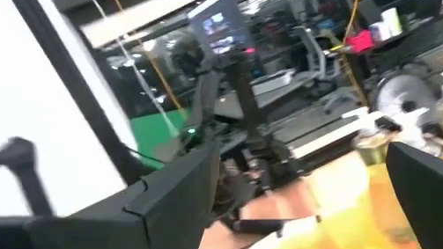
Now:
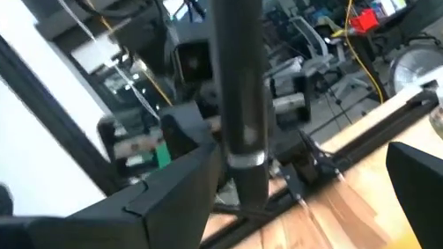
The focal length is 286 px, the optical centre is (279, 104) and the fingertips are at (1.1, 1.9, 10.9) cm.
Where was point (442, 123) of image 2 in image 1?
[360, 145]
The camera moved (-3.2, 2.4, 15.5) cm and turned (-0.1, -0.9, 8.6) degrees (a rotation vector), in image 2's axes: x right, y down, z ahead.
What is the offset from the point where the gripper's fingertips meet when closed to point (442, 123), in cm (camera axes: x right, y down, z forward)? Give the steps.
Same point in image 1: (360, 145)
Lens distortion: small
With the camera's turn undone = (360, 145) rotated by (0.1, 0.9, -8.6) degrees = (370, 132)
Shift in x = 370 − 442 = -72 px
Pixels from centre = 370 − 279 = 91 px
Depth = (focal length × move right − pixels from centre × move ahead) / shift = (286 × (-3.2) − 91 × 15.5) / (-72) = (-915.2 − 1410.5) / (-72) = -2325.7 / (-72) = 32.3 cm
Right of the camera ≈ 18.6 cm
Down from the camera ≈ 2.2 cm
From the fingertips = (right, down, depth) − fingertips = (18.6, 2.2, 32.3) − (1.1, 1.9, 10.9) = (17.5, 0.3, 21.4) cm
Between the fingers? no
